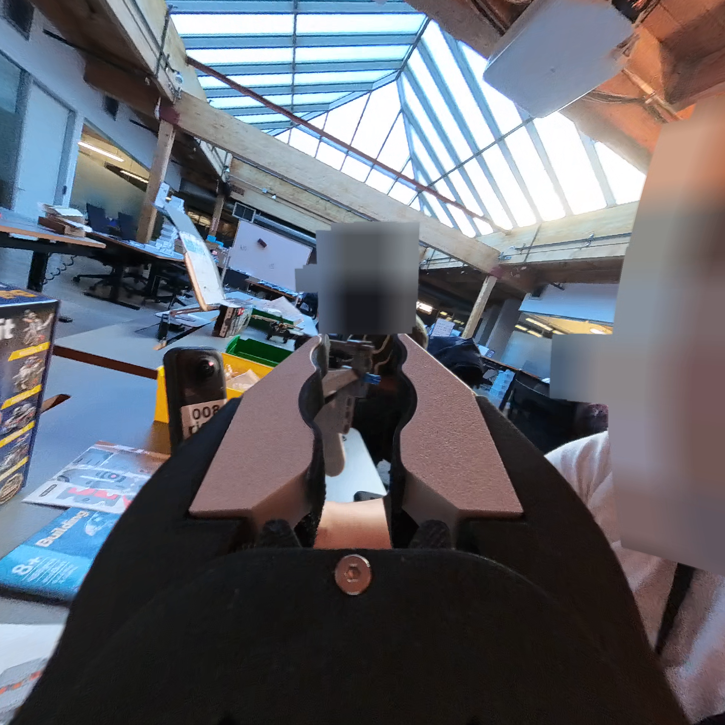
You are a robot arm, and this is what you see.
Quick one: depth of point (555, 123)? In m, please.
4.51 meters
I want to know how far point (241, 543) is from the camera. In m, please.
0.06 meters
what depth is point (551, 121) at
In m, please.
4.54 meters
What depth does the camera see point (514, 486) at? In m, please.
0.07 meters
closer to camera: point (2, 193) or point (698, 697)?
point (698, 697)
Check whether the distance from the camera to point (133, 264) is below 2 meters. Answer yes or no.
no
